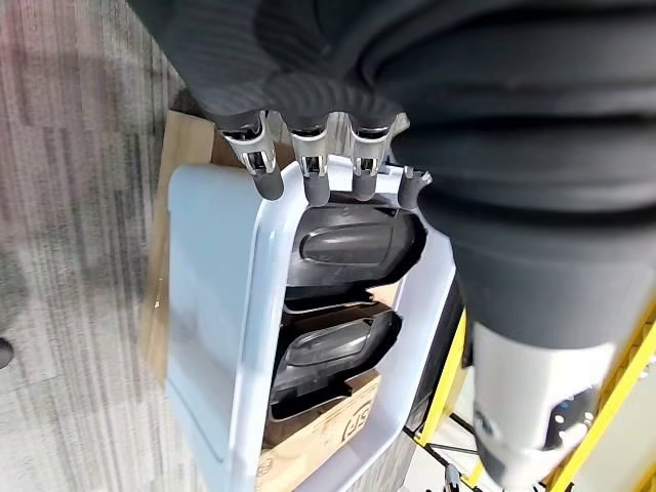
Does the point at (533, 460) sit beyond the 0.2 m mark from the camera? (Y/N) N
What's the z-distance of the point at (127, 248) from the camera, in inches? roughly 24.9 in
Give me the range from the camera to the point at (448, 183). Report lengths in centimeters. roughly 6.2 cm
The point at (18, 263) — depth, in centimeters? roughly 52.4 cm
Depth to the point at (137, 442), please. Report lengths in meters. roughly 0.824 m
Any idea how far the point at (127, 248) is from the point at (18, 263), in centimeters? roughly 15.8 cm
